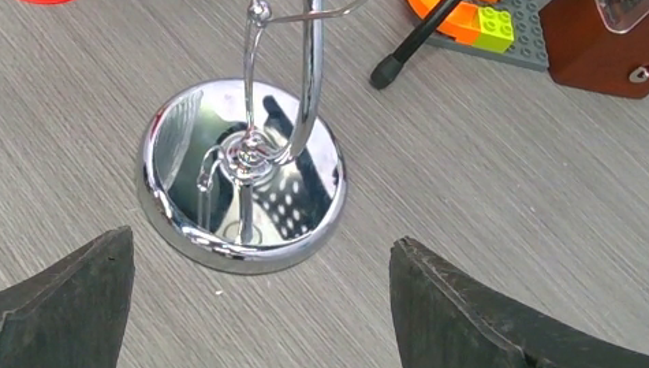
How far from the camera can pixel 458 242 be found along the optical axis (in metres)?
0.446

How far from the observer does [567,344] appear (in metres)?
0.083

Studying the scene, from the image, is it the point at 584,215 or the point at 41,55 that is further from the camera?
the point at 584,215

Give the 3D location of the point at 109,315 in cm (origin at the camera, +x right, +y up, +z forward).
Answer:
(-4.7, -2.9, 12.6)

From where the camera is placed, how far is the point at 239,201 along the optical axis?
0.384 m

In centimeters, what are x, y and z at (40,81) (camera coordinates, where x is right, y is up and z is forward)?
(-20.2, 7.3, 40.0)

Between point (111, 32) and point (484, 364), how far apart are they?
1.393 feet

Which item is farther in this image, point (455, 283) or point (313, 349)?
point (313, 349)

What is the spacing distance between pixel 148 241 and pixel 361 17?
0.289m

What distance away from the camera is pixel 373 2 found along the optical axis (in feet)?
1.799

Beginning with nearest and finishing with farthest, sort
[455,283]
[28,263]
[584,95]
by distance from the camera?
1. [455,283]
2. [28,263]
3. [584,95]

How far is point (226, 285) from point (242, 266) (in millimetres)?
16

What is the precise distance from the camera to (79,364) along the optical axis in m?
0.105

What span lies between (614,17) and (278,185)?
1.112 ft

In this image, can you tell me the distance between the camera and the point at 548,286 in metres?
0.453

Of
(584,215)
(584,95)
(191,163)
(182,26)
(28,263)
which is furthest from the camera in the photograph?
(584,95)

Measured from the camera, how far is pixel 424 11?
52.4cm

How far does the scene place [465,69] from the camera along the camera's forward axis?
54.0cm

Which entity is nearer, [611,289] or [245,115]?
[245,115]

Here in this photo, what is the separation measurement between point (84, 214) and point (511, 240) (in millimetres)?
311

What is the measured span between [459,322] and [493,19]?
1.611 feet

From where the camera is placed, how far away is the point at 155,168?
376mm

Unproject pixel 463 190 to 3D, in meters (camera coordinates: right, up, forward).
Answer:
(0.107, -0.005, 0.472)
